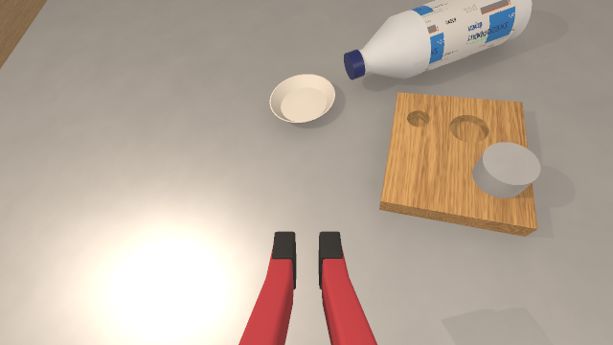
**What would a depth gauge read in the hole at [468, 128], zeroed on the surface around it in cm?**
0.9

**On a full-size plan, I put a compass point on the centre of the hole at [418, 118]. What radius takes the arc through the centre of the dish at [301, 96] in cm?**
13.3

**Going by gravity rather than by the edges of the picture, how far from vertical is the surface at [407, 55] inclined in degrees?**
22

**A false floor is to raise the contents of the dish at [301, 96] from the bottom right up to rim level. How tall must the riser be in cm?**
1.2

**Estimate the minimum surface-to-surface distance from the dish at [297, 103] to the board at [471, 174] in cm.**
6.8

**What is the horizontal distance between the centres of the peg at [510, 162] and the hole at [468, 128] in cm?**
5.5

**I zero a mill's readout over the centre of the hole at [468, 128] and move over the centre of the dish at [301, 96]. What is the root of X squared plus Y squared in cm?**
18.0

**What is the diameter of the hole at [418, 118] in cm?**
2.2

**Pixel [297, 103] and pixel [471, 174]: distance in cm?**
20.4

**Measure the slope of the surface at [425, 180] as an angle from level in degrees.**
0

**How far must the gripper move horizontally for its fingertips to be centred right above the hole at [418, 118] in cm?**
18.4

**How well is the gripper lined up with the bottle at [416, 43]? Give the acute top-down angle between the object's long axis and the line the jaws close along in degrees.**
19

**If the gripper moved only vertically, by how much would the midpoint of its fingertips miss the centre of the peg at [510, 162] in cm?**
17.3

